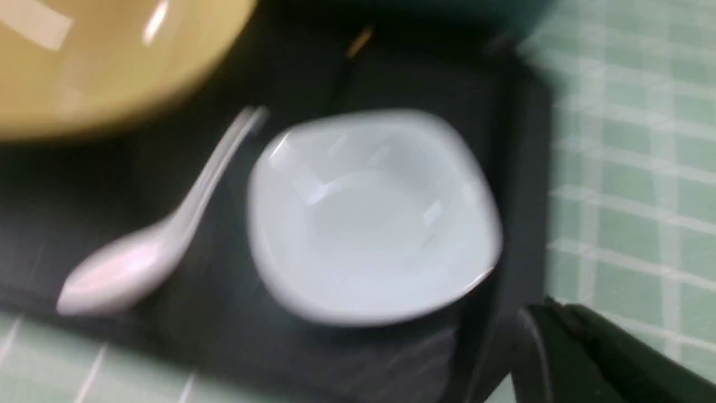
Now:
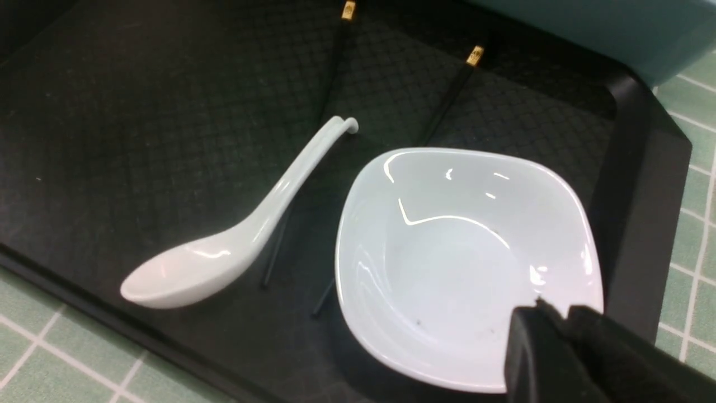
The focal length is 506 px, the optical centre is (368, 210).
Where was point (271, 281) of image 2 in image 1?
[208, 267]
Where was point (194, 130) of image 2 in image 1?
[112, 139]
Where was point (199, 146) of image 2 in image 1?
[119, 154]
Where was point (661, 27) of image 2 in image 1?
out of view
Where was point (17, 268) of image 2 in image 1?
out of view
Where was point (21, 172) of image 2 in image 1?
out of view
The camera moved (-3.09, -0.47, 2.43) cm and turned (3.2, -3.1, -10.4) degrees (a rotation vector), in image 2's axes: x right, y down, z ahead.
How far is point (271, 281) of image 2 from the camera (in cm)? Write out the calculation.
Same point in image 1: (208, 267)
Lens distortion: small
Corrected for the turn = (208, 267) rotated by (-3.2, 3.1, 10.4) degrees = (227, 267)
Disparity in x = 227 - 271 = -44 px
Pixels from centre = 227 - 368 = -141 px
Depth = (focal length * move right - pixels from centre * move ahead) / disparity = (506 * (-3.09) - (-141) * 2.43) / (-44) = (-1563.54 - (-342.63)) / (-44) = -1220.91 / (-44) = 27.7 cm
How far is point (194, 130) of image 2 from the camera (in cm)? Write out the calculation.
Same point in image 1: (112, 139)
Lens distortion: small
Corrected for the turn = (112, 139) rotated by (-3.2, 3.1, 10.4) degrees = (161, 128)
Disparity in x = 161 - 194 = -33 px
Pixels from centre = 161 - 368 = -207 px
Depth = (focal length * move right - pixels from centre * move ahead) / disparity = (506 * (-3.09) - (-207) * 2.43) / (-33) = (-1563.54 - (-503.01)) / (-33) = -1060.53 / (-33) = 32.1 cm
